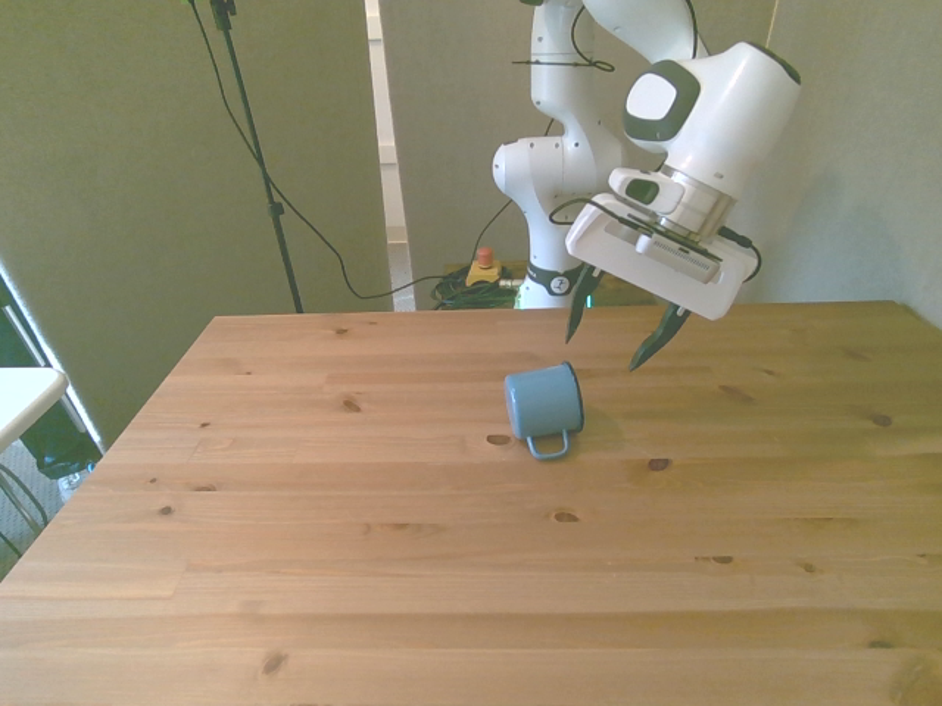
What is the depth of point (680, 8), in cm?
71.4
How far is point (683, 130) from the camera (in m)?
0.59
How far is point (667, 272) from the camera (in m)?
0.63
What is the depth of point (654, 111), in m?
0.60
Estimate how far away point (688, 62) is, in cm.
60.0
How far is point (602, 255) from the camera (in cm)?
63.4
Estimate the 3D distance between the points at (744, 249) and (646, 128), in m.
0.17
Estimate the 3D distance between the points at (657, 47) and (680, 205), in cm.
29.2
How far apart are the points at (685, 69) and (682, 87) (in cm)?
3.0
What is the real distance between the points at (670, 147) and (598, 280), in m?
0.15
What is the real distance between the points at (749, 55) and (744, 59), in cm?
0.6
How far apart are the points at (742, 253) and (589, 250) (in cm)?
16.6
